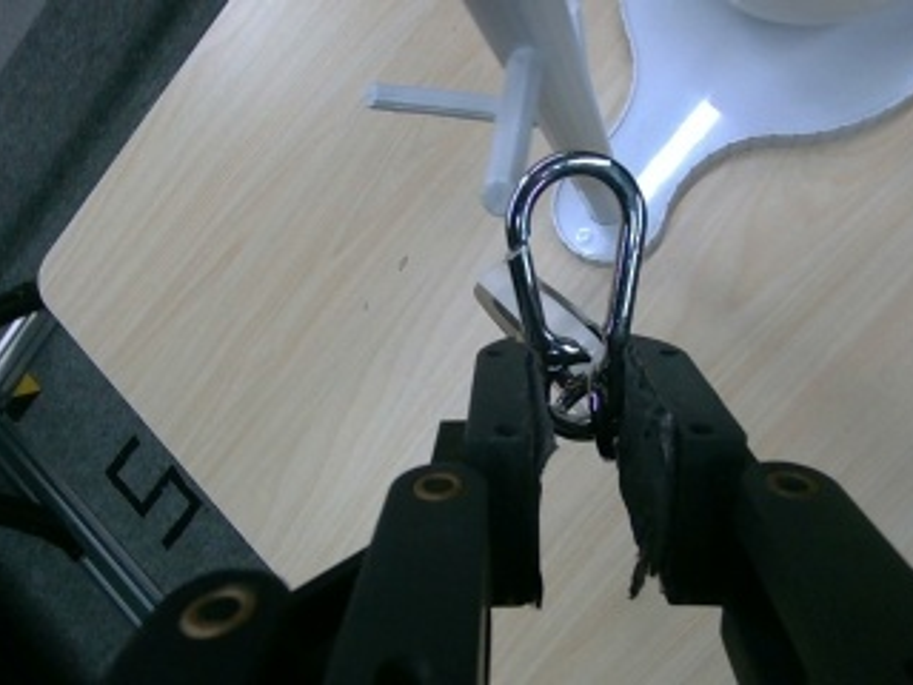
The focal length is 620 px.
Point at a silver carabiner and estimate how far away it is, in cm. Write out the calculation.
Location: (597, 386)
Endpoints: (552, 387), (586, 152)
Size in pixels = sqrt((586 - 552)^2 + (387 - 152)^2) = 237 px
Actual size: about 4.6 cm
Depth = focal length * actual size / size in pixels = 620 * 4.6 / 237 = 12.0 cm
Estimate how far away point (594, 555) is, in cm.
32.1
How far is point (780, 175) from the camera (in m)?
0.308
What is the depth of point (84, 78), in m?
1.262
